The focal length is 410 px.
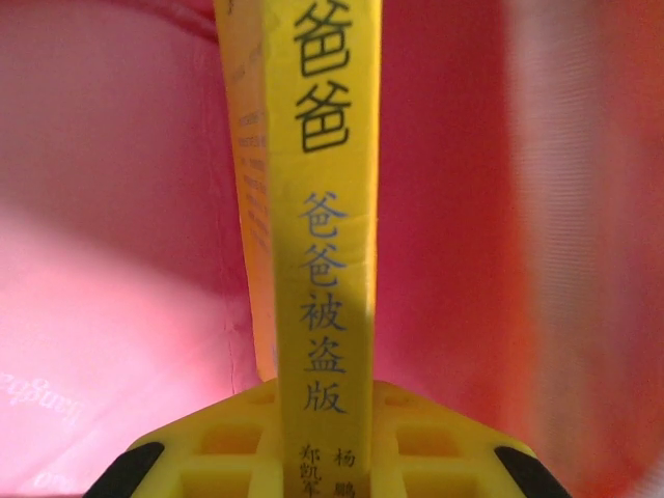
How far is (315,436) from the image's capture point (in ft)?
0.187

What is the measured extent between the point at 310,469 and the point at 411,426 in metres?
0.021

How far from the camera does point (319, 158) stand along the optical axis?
0.049 meters

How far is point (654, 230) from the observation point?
13.1 cm

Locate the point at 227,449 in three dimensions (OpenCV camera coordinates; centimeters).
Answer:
(-1.7, 3.5, 7.2)

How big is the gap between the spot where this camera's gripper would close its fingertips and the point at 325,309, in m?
0.048

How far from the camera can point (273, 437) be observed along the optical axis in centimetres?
6.6

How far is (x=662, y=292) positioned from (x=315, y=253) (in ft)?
0.441

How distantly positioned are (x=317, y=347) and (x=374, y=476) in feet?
0.068

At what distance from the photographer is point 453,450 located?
0.066 meters

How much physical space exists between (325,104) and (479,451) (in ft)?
0.182

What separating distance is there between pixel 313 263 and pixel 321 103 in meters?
0.019

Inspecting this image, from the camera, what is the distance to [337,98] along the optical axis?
47mm

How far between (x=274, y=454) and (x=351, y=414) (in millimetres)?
14

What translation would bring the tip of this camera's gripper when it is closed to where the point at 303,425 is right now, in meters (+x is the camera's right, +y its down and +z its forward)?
(-0.004, -0.010, -0.036)

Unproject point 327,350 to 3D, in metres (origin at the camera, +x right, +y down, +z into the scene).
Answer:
(0.000, 0.013, 0.055)

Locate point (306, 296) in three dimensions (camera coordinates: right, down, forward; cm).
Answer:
(-0.2, 0.6, 5.3)

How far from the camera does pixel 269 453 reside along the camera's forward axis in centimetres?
6.1

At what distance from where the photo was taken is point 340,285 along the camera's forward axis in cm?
5.3

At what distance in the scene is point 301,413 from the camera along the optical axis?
0.057m
